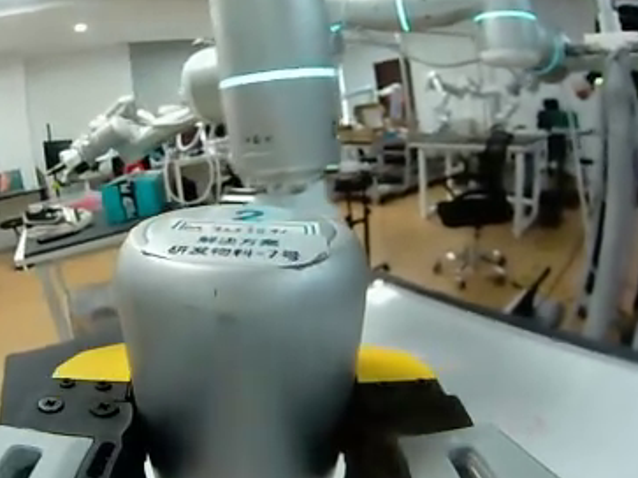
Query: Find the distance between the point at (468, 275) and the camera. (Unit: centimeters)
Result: ~237.4 centimeters
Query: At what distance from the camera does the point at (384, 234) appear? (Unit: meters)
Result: ~3.345 meters
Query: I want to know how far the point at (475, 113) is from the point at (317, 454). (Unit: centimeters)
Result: ~466.7 centimeters
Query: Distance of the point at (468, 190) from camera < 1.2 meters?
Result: no
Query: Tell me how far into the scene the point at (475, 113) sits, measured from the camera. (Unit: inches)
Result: ~159.6 inches
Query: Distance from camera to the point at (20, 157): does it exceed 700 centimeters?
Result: no
